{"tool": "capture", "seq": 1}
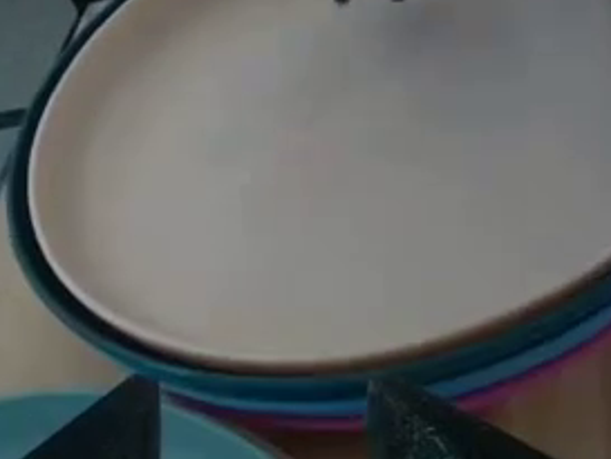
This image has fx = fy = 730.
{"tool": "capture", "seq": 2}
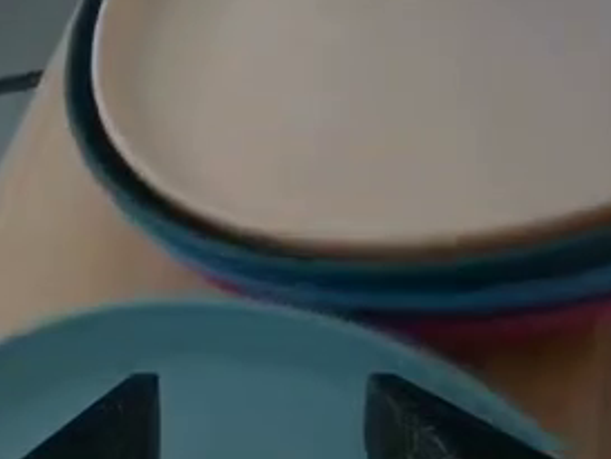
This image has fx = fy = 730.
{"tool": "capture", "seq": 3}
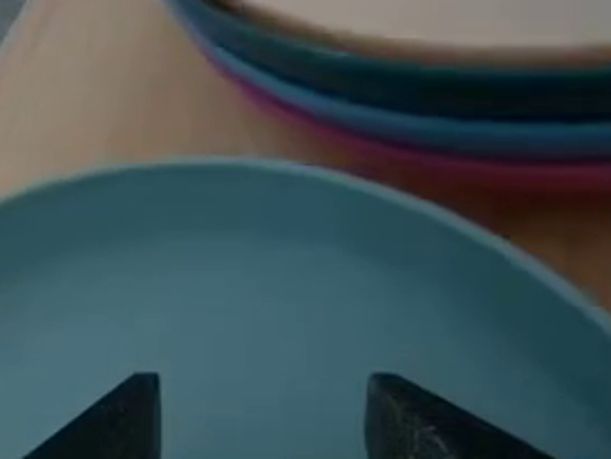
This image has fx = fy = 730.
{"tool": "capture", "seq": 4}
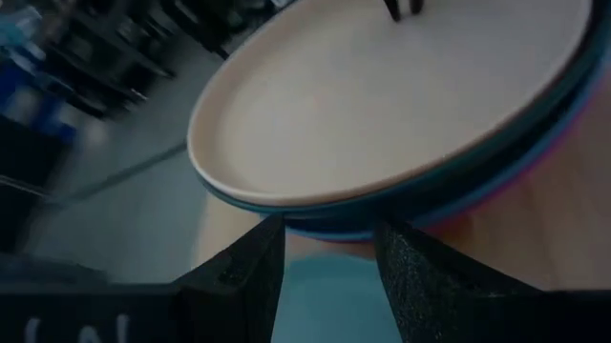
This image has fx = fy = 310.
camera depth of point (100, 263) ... 212.2cm
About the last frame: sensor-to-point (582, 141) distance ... 15.7cm
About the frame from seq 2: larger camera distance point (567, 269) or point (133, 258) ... point (133, 258)
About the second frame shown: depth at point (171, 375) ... 17.2cm
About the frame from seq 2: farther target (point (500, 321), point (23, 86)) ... point (23, 86)
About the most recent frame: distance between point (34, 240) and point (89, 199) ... 81.8cm
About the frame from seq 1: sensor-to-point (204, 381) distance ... 16.5cm
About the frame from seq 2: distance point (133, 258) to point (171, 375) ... 7.4cm
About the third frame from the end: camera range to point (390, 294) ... 15.2cm
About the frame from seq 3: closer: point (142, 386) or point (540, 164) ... point (142, 386)
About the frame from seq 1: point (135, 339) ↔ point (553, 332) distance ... 9.5cm
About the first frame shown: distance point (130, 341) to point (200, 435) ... 2.9cm
